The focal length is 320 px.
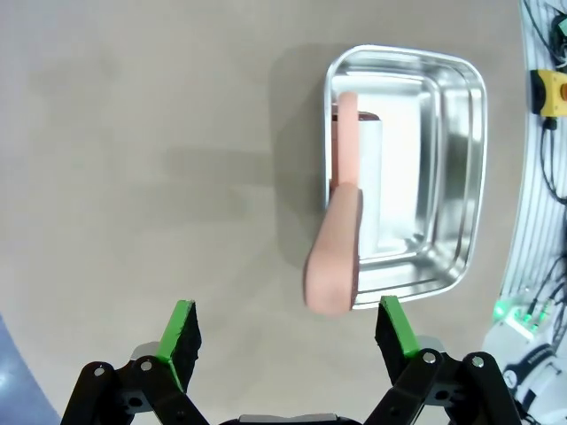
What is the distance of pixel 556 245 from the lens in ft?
1.70

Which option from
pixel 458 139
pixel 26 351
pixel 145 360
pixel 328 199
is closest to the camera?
pixel 145 360

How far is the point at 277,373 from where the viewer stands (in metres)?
0.31

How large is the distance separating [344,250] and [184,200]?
6.70 inches

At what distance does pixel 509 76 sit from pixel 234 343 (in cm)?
38.7

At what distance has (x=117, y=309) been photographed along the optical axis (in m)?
0.27

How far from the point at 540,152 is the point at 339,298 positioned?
0.58 m

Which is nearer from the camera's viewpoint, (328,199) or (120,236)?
(328,199)

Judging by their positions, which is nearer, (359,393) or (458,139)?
(458,139)

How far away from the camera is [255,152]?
24.1 cm

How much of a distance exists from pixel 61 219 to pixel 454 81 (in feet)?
1.12

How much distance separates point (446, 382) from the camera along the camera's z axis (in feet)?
0.28

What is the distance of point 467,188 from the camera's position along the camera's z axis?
0.751 ft

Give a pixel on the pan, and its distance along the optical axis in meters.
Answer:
(415, 168), 0.262 meters

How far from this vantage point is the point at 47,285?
0.813 feet

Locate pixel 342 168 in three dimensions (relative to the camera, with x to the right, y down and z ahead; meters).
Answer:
(0.035, -0.029, 0.185)

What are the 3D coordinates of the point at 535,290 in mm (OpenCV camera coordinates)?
(551, 160, 533)

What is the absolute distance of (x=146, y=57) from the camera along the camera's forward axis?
206mm

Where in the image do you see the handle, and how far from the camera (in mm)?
[334, 258], 104 mm
